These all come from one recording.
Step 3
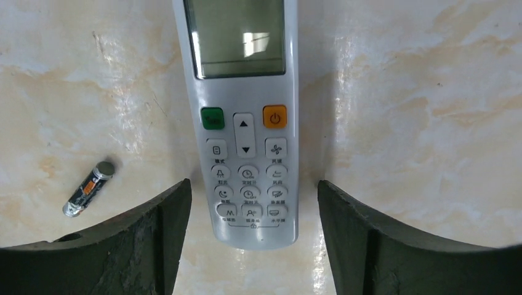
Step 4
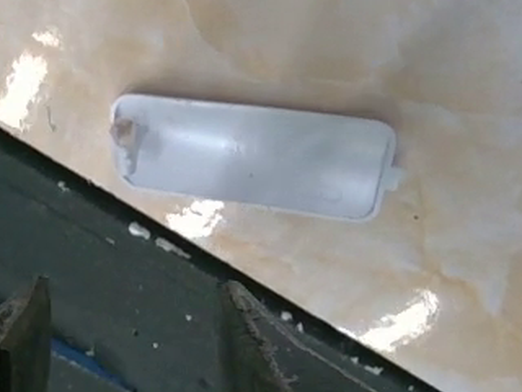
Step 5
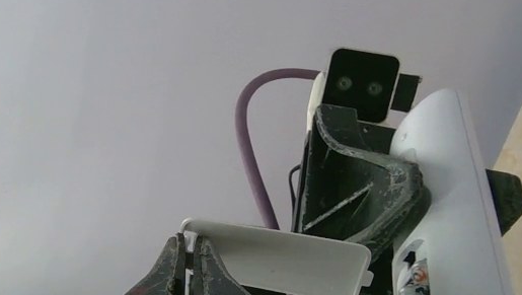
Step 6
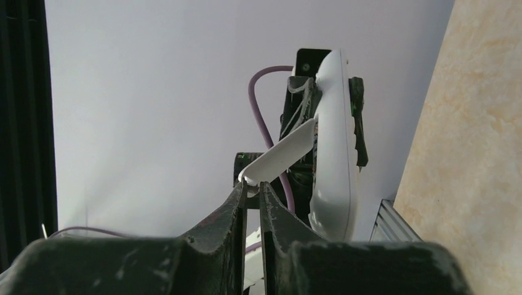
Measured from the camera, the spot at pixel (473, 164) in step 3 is 14.2cm away.
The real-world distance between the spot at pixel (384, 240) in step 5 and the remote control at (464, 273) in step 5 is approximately 3.5cm.
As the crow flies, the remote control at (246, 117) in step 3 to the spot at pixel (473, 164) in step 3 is 12.7cm.
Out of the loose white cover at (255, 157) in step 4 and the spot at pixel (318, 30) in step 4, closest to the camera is the spot at pixel (318, 30) in step 4.
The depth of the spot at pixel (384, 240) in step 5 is 15.7cm.
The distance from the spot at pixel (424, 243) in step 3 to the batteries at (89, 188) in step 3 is 15.8cm.
